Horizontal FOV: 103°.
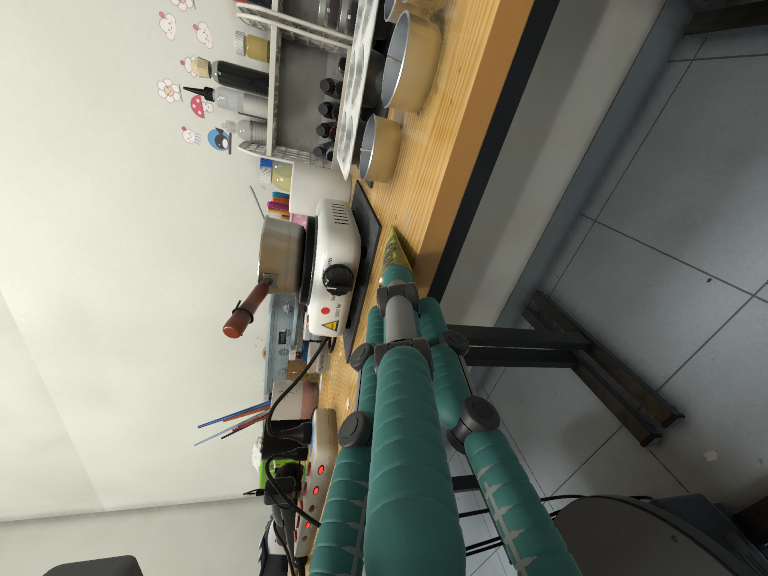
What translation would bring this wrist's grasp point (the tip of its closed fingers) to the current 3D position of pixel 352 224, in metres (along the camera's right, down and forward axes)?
(-0.047, -0.085, 0.172)

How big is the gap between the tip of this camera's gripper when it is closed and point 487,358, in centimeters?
67.6

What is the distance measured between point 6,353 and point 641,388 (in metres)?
1.625

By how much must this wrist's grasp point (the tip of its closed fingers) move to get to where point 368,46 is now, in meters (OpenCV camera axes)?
(-0.026, -0.248, 0.122)

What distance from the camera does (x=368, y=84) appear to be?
0.325 metres

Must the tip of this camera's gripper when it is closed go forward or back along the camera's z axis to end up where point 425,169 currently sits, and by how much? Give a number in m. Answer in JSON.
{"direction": "forward", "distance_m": 0.031}

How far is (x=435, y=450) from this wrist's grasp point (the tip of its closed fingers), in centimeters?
11.8

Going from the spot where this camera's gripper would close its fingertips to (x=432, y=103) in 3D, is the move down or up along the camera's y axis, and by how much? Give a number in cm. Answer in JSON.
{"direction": "up", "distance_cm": 13.7}

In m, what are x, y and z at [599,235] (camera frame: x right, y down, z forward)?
(0.618, -0.151, 0.875)

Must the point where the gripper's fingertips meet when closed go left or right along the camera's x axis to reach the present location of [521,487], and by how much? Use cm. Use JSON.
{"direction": "right", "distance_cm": 3.1}

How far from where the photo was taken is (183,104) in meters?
0.615

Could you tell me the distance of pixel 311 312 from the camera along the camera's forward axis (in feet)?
1.159

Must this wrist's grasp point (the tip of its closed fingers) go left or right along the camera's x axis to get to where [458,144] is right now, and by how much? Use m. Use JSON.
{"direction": "right", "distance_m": 0.031}

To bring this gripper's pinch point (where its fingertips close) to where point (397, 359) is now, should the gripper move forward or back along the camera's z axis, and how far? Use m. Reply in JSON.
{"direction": "back", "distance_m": 0.088}

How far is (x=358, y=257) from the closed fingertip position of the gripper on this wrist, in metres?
0.157

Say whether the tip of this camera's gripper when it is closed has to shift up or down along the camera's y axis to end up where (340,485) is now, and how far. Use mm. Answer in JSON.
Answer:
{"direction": "down", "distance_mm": 54}

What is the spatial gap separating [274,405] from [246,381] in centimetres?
70.0

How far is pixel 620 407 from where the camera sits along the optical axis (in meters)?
0.742

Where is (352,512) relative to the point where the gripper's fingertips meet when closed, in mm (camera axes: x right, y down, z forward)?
(-21, 59, -78)

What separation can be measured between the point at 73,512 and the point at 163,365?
3.159ft
